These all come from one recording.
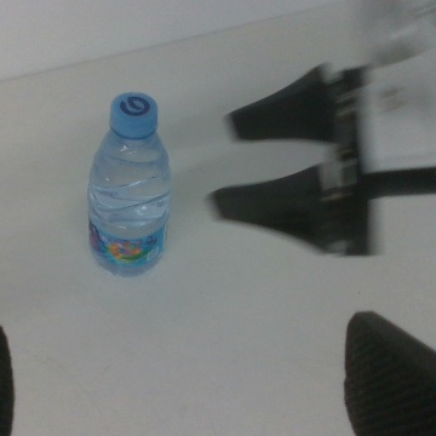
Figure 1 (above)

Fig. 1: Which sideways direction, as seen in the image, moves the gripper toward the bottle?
left
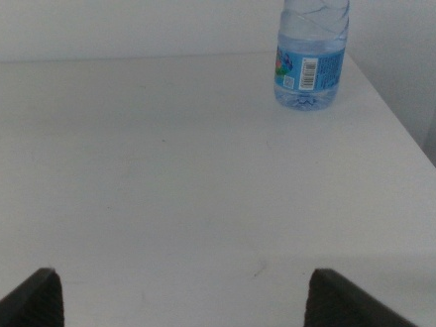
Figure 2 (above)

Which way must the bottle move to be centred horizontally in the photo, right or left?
left
